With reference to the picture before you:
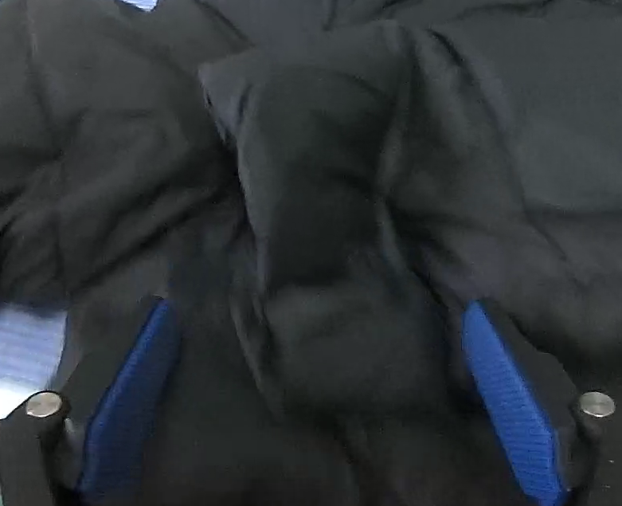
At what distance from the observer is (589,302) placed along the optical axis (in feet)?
0.386

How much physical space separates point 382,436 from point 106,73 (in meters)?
0.150

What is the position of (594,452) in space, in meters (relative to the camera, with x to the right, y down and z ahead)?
(0.045, 0.034, 0.066)

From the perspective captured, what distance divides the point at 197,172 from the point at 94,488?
0.112 meters

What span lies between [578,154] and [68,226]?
159 mm

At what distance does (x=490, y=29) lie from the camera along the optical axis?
158mm

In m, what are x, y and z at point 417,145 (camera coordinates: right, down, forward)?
(0.032, -0.032, 0.143)

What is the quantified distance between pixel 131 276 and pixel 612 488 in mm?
133

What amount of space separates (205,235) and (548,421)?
110mm

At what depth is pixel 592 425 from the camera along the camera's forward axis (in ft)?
0.229

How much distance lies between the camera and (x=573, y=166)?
0.413 ft

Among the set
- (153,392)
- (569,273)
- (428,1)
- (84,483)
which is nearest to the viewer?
(84,483)

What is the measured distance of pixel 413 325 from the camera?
0.435ft

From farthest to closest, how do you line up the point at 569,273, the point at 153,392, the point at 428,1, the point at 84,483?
the point at 428,1 > the point at 569,273 > the point at 153,392 > the point at 84,483

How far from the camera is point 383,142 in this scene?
14.2 centimetres

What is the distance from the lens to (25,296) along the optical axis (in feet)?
0.483

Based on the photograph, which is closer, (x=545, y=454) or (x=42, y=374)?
(x=545, y=454)

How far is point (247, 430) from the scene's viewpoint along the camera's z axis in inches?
4.67

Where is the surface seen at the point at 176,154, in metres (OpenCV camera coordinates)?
(-0.044, -0.031, 0.155)

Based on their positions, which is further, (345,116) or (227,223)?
(227,223)

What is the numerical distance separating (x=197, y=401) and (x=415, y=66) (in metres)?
0.115

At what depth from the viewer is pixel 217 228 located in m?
0.151

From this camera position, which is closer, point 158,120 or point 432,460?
point 432,460
